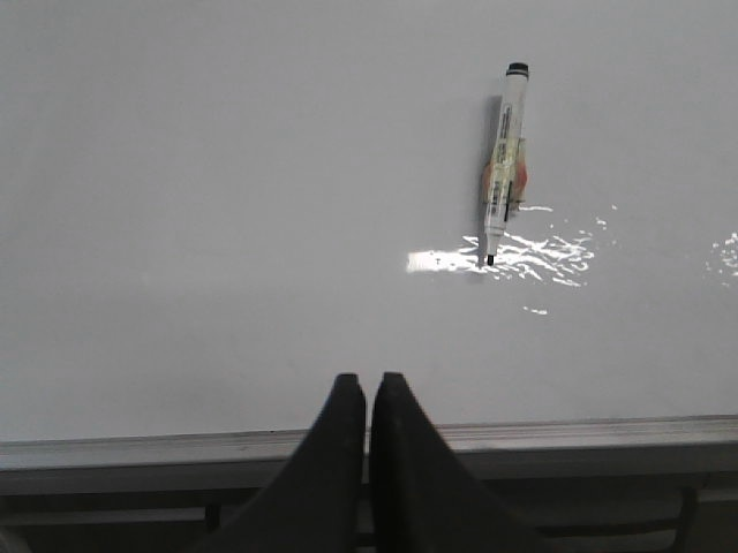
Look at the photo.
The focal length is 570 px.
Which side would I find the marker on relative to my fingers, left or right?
right
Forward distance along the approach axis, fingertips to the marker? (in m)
0.265
